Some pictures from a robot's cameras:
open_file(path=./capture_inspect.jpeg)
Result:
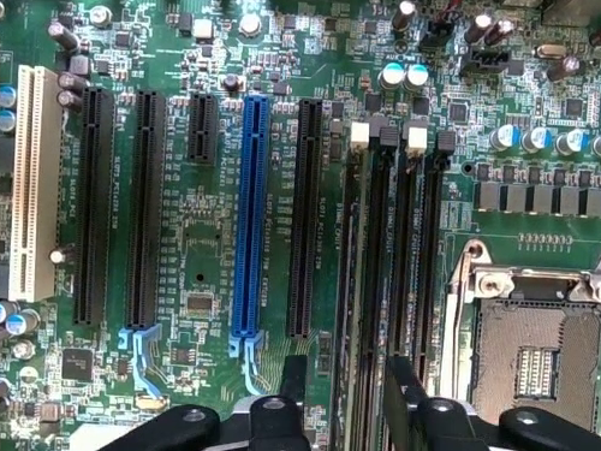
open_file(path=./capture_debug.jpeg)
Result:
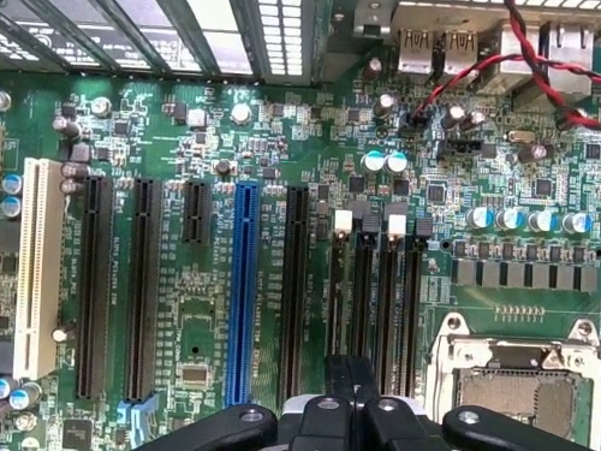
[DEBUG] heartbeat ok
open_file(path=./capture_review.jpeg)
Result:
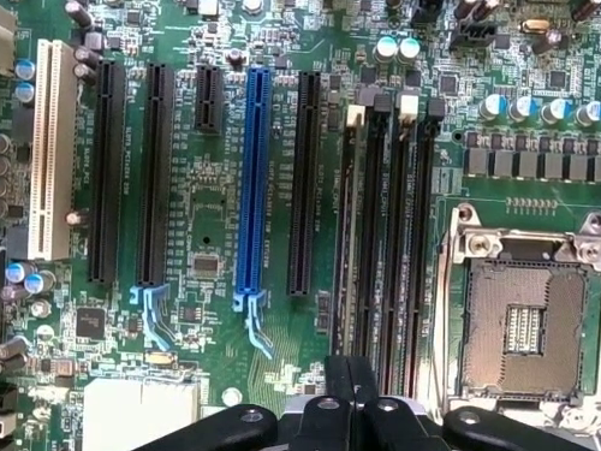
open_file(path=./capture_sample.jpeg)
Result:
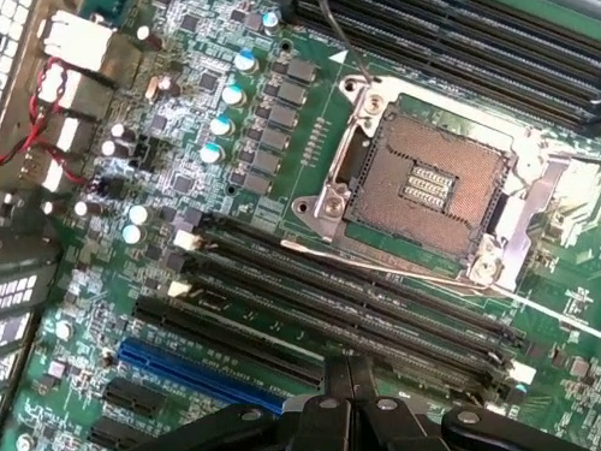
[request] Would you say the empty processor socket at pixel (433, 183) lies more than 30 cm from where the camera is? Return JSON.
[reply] {"result": false}
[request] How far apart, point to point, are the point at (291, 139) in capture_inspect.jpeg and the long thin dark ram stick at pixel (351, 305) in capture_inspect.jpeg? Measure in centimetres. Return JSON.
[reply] {"result_cm": 6.9}
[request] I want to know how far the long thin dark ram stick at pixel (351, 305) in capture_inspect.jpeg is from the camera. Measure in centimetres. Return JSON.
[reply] {"result_cm": 18.4}
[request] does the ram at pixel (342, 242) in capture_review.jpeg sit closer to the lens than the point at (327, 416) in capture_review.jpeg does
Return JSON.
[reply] {"result": false}
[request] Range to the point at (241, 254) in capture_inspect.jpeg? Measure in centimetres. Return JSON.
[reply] {"result_cm": 17.9}
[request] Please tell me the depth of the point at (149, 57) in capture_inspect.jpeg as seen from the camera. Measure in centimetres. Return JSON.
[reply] {"result_cm": 18.7}
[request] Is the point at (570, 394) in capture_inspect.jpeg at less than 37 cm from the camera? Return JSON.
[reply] {"result": true}
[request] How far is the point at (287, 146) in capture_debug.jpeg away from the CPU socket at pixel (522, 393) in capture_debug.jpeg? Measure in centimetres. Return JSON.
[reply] {"result_cm": 14.3}
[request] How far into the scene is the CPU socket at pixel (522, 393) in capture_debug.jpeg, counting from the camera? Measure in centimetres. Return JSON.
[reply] {"result_cm": 19.3}
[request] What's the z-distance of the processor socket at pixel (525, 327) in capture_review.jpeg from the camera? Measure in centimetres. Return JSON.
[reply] {"result_cm": 19.5}
